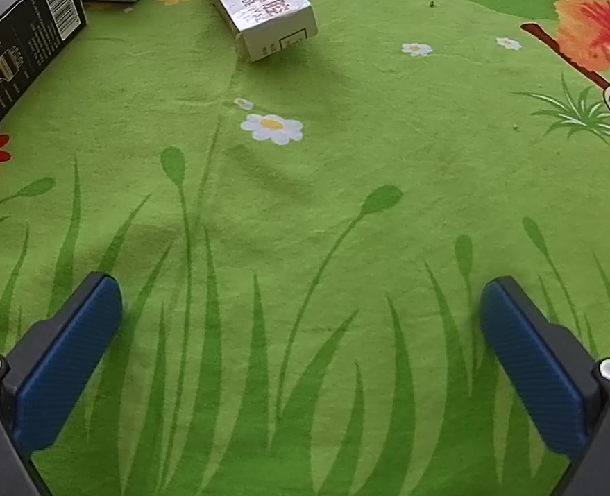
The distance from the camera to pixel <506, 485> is 3.8 in.
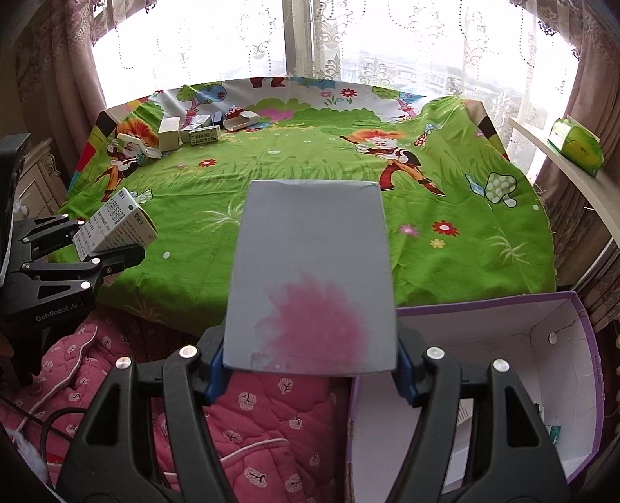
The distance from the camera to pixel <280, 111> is 22.0 in.
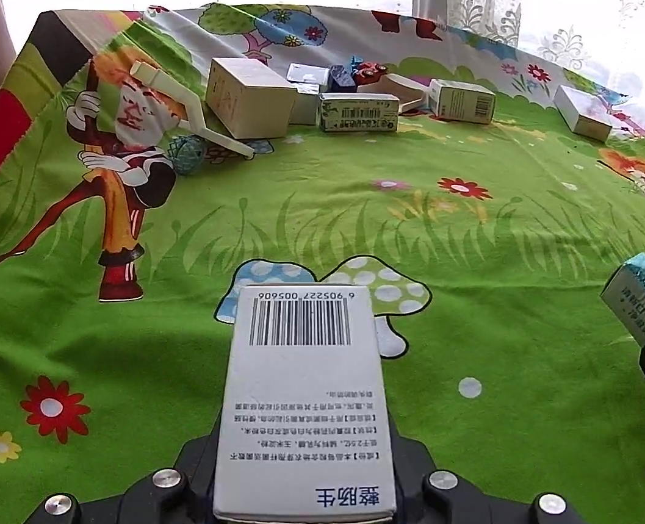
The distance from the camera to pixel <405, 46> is 18.5 in.
